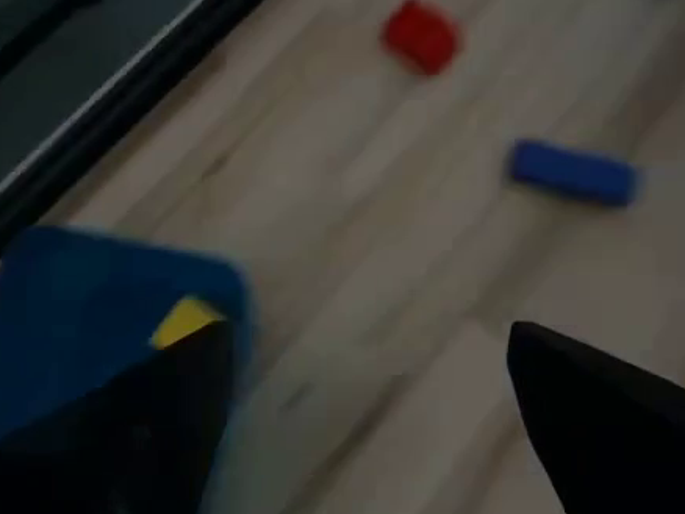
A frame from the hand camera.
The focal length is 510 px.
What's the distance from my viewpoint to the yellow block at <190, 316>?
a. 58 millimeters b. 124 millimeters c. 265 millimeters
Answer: c
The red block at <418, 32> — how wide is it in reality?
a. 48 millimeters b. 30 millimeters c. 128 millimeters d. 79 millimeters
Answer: a
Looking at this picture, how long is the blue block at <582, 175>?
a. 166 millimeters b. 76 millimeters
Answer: b
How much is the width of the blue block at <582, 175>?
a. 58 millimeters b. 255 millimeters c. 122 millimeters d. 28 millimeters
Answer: d
